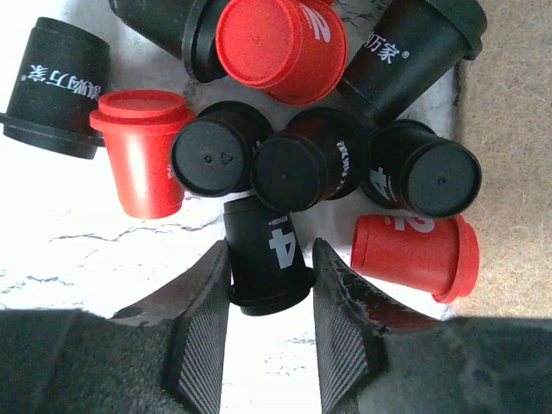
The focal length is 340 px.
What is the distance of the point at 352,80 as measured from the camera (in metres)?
0.117

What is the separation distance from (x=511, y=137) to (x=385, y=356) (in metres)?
0.122

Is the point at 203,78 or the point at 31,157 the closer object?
the point at 203,78

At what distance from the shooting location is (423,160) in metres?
0.103

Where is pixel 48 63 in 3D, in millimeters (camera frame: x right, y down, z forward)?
(-76, -48, 111)

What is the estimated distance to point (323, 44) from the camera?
0.103 m

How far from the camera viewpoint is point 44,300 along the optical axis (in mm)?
169

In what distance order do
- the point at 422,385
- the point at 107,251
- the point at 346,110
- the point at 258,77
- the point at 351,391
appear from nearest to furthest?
the point at 422,385, the point at 351,391, the point at 258,77, the point at 346,110, the point at 107,251

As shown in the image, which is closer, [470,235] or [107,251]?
[470,235]

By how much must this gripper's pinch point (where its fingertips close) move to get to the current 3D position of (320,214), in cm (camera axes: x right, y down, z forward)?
(2.5, -1.6, 0.3)

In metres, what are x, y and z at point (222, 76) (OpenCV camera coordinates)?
(-0.020, -0.048, 0.122)

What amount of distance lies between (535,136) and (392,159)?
67 mm

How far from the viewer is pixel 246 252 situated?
0.128 meters

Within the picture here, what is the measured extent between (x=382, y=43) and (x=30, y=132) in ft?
0.396

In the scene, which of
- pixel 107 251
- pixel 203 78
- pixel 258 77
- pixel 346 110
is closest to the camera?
pixel 258 77

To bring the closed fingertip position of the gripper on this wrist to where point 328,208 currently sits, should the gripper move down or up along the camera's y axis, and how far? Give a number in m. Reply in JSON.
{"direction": "up", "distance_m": 0.018}

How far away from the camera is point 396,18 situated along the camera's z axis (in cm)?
10.7

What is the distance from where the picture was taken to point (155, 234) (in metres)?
0.157

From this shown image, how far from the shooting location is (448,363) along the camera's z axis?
4.1cm

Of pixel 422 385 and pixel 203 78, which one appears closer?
pixel 422 385

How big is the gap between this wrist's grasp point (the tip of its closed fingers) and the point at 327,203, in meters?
0.034

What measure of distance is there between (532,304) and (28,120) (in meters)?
0.218

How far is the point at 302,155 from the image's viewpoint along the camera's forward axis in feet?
0.331

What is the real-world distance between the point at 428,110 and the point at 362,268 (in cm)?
7.0

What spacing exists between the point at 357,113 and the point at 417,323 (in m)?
0.095

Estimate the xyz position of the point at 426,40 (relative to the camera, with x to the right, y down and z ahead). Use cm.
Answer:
(4.6, -5.2, 10.4)

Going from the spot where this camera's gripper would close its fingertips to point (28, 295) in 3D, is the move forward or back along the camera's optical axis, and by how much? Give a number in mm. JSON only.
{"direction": "forward", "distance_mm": 19}
